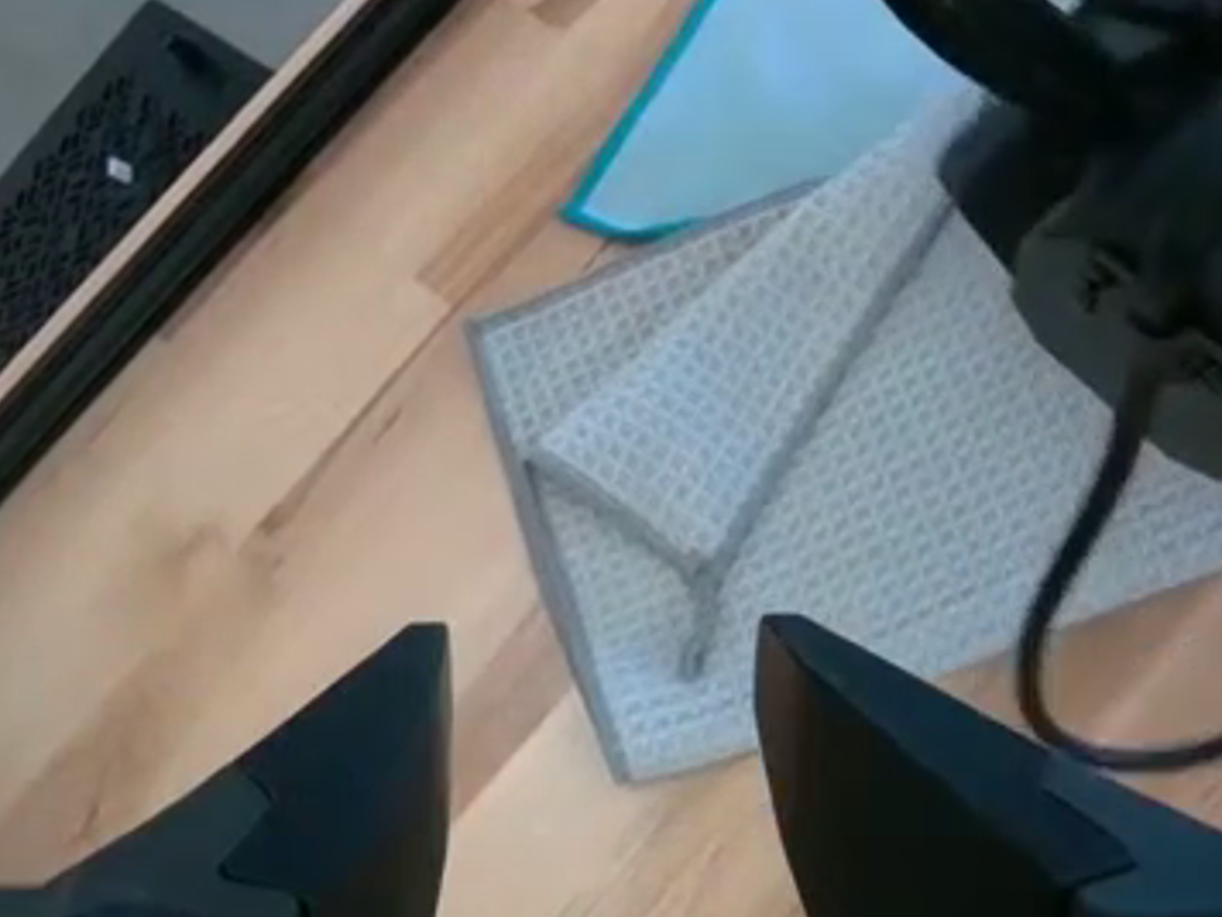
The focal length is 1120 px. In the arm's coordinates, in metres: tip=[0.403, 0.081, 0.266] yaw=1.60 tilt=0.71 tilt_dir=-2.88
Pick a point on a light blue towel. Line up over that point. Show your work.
Light blue towel: pixel (794, 73)
Where the gripper would land: (695, 804)
Error right in the picture ≈ 0.055 m
Error up in the picture ≈ 0.266 m
Picture right, in the arm's axes = (cos(yaw), sin(yaw)) = (cos(1.60), sin(1.60)) = (-0.029, 1.000)
Picture up, in the arm's axes = (-sin(yaw), cos(yaw)) = (-1.000, -0.029)
Move = error right * picture right + error up * picture up = 0.055 * (-0.029, 1.000) + 0.266 * (-1.000, -0.029) = (-0.268, 0.047) m
Goal = tip + move = (0.403, 0.081) + (-0.268, 0.047) = (0.135, 0.128) m
Length of the move = sqrt((-0.268)^2 + 0.047^2) = 0.272 m
Lined up before moving (within 0.02 m)? 0.272 >= 0.02, so no
